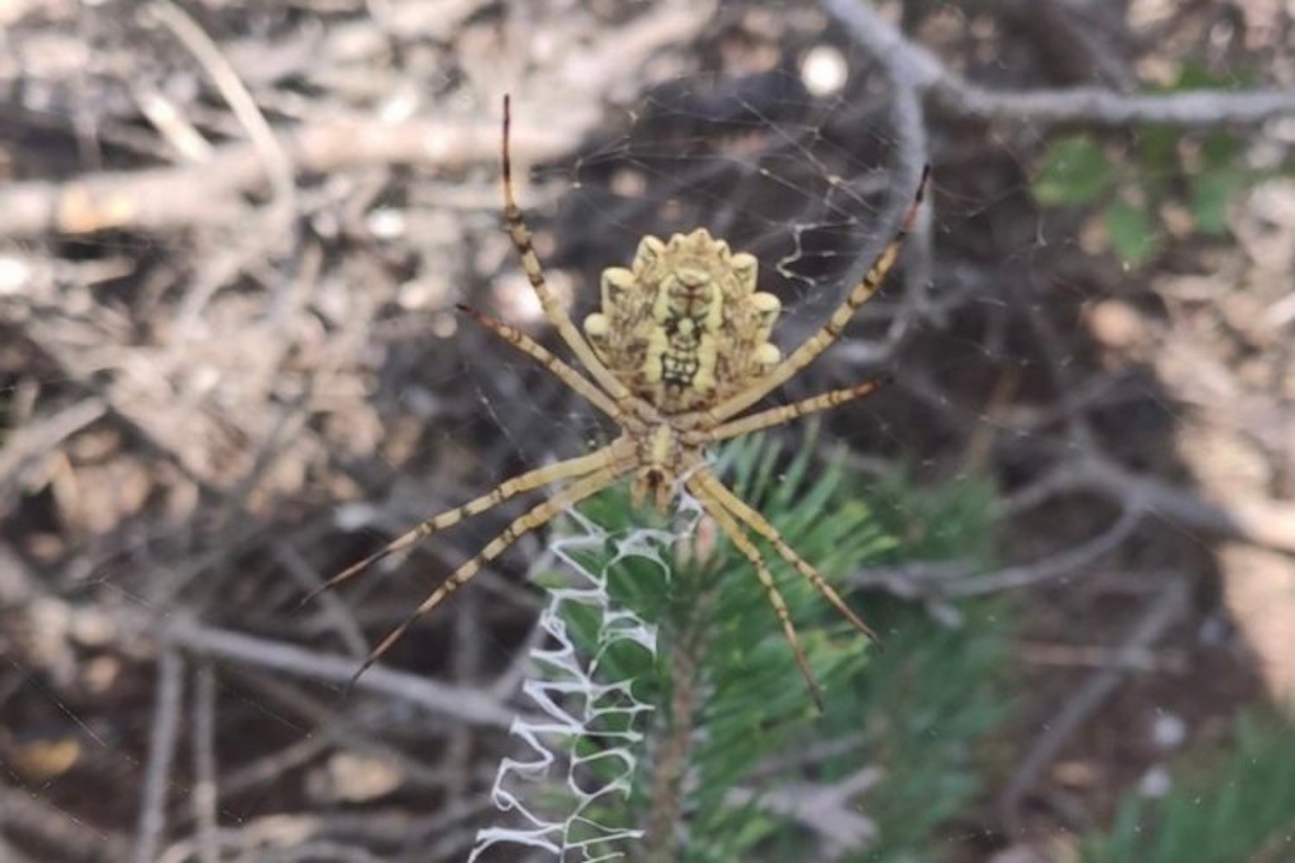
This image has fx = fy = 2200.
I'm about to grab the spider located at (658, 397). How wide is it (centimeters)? Something like 5.2 centimeters.
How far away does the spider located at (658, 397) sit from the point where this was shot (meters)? The depth is 0.187 meters.
